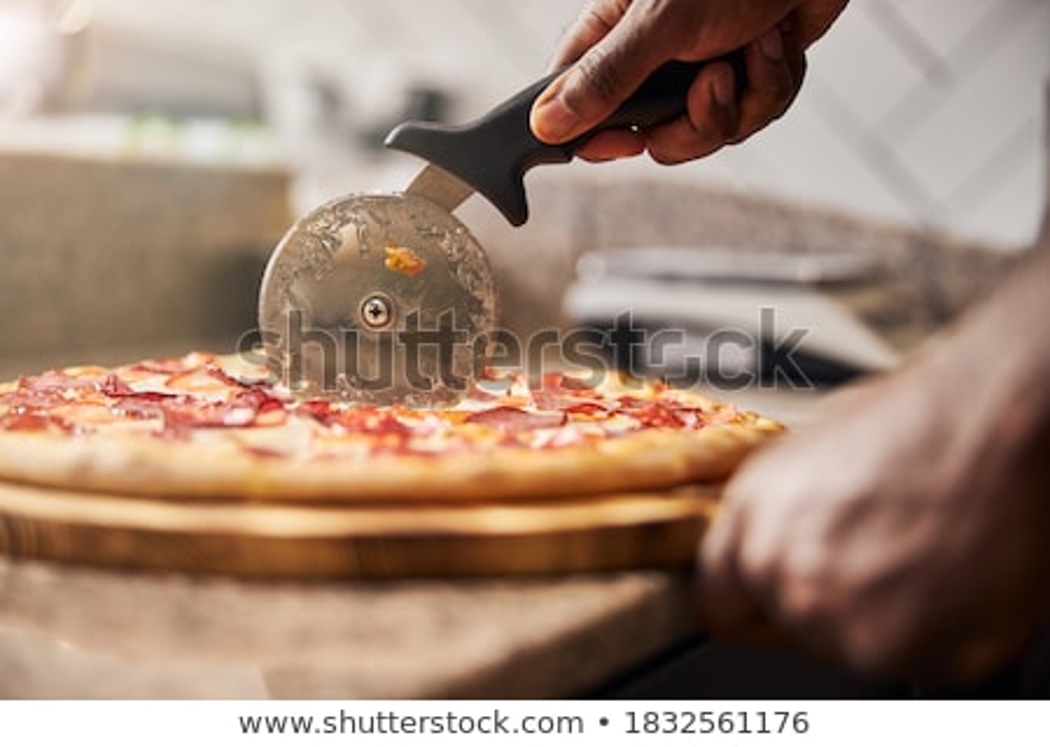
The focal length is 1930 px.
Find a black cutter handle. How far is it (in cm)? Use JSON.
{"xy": [521, 150], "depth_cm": 79.5}
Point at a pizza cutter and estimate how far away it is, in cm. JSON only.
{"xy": [418, 260], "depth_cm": 76.5}
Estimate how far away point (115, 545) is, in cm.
62.4
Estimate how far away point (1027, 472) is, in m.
0.579
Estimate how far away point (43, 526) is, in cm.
63.1
